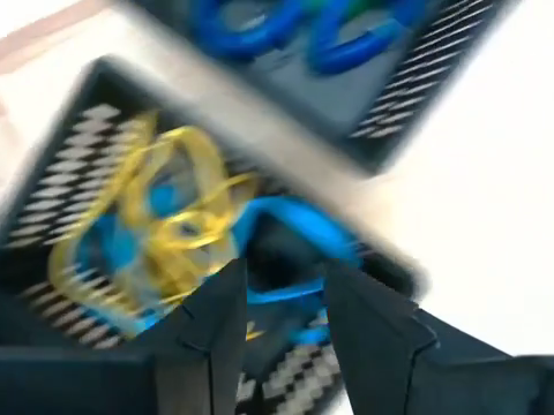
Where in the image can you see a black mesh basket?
[87, 151]

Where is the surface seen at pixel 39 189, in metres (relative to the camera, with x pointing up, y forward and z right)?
(0.008, 0.151, -0.101)

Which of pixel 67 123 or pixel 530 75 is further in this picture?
pixel 530 75

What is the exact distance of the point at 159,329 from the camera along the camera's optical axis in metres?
0.063

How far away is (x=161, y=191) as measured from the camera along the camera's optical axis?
19.0 centimetres

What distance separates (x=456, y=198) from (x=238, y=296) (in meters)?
0.155

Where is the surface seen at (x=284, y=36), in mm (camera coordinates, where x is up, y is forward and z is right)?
(81, 178, 3)

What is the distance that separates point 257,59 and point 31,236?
0.137 m

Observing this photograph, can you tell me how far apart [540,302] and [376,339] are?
174 millimetres

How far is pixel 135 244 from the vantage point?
189mm

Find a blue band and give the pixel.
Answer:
(299, 225)

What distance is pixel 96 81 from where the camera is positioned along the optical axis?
0.141m

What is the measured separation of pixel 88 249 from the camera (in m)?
0.191

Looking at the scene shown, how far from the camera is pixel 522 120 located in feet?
0.632

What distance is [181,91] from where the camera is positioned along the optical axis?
0.191m

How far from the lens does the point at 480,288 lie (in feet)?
0.655

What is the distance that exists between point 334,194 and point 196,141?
0.265 ft

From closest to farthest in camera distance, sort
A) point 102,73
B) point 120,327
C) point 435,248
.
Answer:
1. point 102,73
2. point 120,327
3. point 435,248

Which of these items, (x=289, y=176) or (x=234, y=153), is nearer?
(x=234, y=153)
